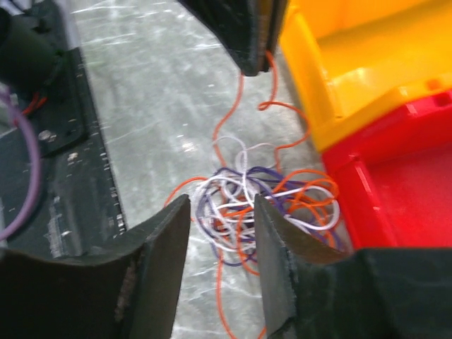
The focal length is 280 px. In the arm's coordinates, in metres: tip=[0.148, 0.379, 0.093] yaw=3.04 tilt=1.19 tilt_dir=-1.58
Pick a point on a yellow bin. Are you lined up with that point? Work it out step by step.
Yellow bin: pixel (363, 58)
Spot straight below the gripper: (240, 214)
Gap right in the image ≈ 0.100 m
Gap up in the image ≈ 0.131 m
Image right, in the arm's axes = (cos(yaw), sin(yaw)) = (cos(3.04), sin(3.04)) = (-0.995, 0.101)
Image up, in the arm's axes = (-sin(yaw), cos(yaw)) = (-0.101, -0.995)
Move = gap right × image right + gap up × image up = 0.100 × (-0.995, 0.101) + 0.131 × (-0.101, -0.995) = (-0.113, -0.120) m
Goal = tip + move = (0.148, 0.379) + (-0.113, -0.120) = (0.035, 0.259) m
Distance to move = √((-0.113)² + (-0.120)²) = 0.165 m
Lined up (within 0.02 m)? 0.165 ≥ 0.02, so no
